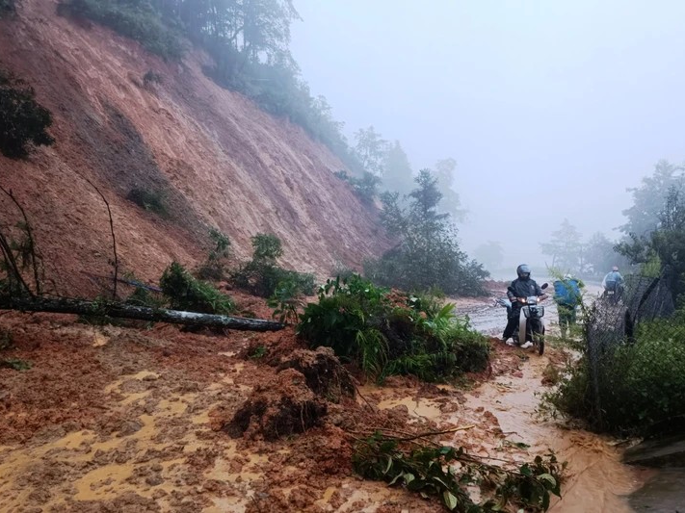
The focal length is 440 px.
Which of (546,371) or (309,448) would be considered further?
(546,371)

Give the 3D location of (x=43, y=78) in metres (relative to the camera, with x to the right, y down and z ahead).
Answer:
(-10.30, -6.14, 14.93)

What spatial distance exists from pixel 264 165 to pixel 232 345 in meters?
20.6

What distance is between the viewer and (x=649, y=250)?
12190 millimetres

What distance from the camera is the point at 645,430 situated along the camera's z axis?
162 inches

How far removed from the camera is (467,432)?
14.6ft

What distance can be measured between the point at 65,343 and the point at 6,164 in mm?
7118

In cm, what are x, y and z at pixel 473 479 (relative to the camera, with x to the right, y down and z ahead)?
(101, 172, 339)

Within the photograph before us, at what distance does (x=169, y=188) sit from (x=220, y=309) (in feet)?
31.6

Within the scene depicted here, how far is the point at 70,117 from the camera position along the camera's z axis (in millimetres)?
14538

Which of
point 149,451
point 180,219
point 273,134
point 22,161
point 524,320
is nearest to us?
point 149,451

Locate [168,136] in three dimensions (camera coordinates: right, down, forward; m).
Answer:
(-7.68, -5.30, 19.14)

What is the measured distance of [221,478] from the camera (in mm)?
3252

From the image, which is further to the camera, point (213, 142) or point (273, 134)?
point (273, 134)

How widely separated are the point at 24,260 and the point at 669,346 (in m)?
7.97

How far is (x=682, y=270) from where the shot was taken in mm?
11484

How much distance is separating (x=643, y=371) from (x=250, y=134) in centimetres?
2674

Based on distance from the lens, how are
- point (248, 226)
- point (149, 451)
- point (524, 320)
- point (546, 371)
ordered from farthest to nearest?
point (248, 226) > point (524, 320) > point (546, 371) > point (149, 451)

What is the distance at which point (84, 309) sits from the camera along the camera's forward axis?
6.18 m

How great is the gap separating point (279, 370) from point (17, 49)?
16.2m

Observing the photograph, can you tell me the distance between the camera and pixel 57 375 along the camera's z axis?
498cm

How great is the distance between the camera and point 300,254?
73.0 feet

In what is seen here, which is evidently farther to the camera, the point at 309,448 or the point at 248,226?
the point at 248,226
